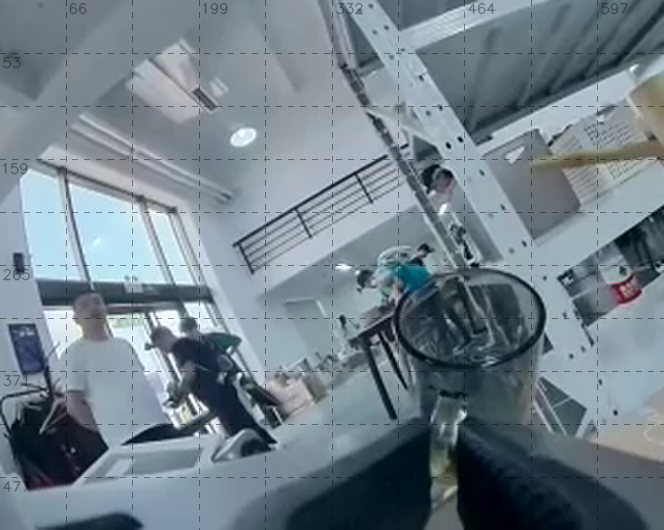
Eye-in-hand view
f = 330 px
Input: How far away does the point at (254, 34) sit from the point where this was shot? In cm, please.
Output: Roughly 426 cm
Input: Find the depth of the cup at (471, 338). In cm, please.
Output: Roughly 12 cm
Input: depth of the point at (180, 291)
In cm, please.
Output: Roughly 547 cm
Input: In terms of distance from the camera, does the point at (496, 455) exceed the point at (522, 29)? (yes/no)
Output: No
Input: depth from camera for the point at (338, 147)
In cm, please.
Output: Roughly 615 cm
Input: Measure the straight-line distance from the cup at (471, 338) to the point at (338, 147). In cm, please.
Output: Roughly 643 cm
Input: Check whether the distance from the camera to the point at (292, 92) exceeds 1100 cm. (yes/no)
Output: No
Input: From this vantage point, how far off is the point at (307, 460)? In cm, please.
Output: Roughly 8 cm
